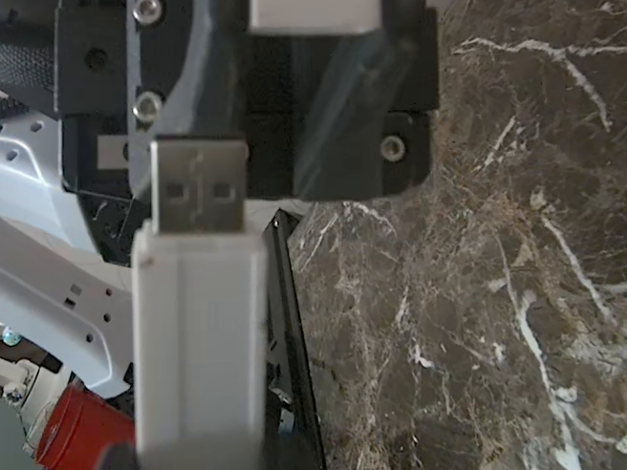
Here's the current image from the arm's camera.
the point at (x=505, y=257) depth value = 43.5 cm.
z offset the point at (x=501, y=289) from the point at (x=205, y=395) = 33.3 cm.
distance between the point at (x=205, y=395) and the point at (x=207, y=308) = 1.2 cm.
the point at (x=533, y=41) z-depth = 50.5 cm.
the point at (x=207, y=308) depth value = 8.9 cm.
